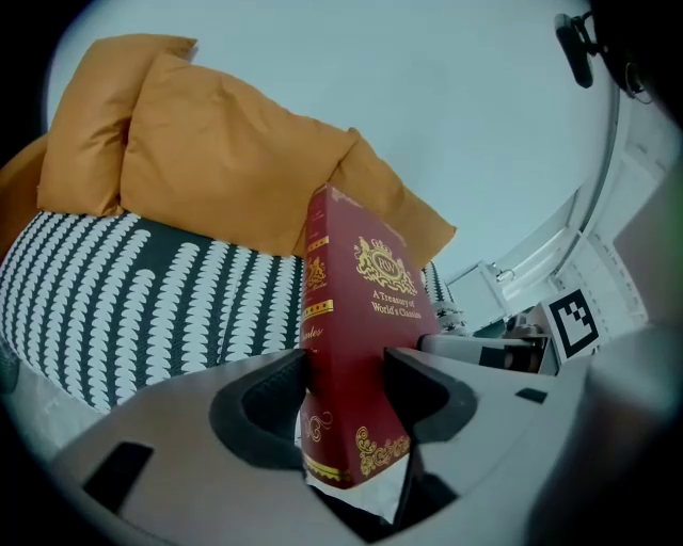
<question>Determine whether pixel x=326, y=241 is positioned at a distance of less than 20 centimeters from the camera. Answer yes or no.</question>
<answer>yes</answer>
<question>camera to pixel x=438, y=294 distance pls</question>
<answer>around 65.1 centimeters</answer>
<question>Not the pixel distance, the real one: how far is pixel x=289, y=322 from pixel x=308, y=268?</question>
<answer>around 28.7 centimeters</answer>
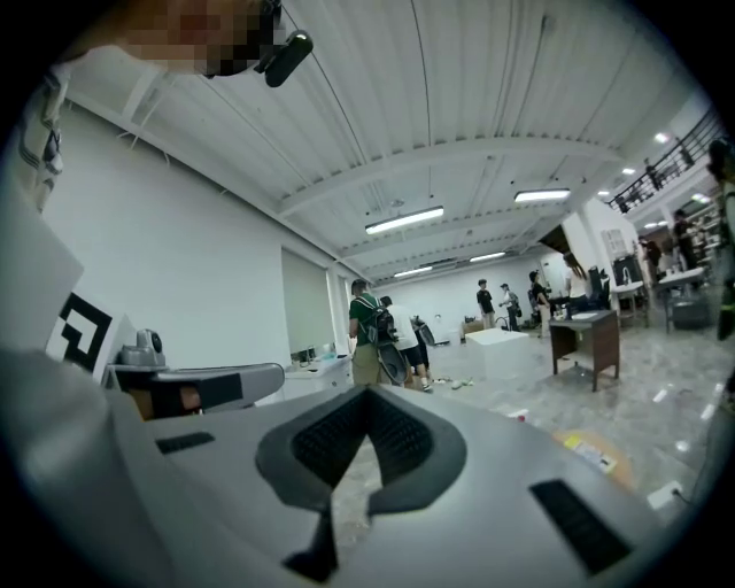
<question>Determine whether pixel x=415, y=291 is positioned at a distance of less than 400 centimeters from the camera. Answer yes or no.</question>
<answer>no</answer>
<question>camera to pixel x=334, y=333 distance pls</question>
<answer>around 346.1 centimeters</answer>
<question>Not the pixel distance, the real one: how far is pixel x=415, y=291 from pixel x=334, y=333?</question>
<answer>around 264.7 centimeters</answer>
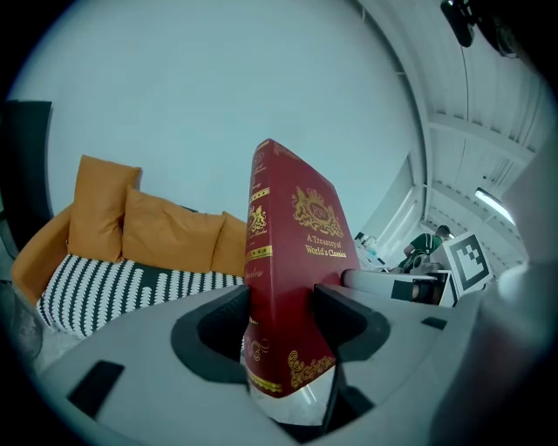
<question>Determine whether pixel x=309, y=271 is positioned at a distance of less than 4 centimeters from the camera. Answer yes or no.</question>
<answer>no</answer>
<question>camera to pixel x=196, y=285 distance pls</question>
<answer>around 60.0 centimeters</answer>
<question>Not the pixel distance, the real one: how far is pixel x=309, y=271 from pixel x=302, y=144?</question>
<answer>around 80.0 centimeters</answer>
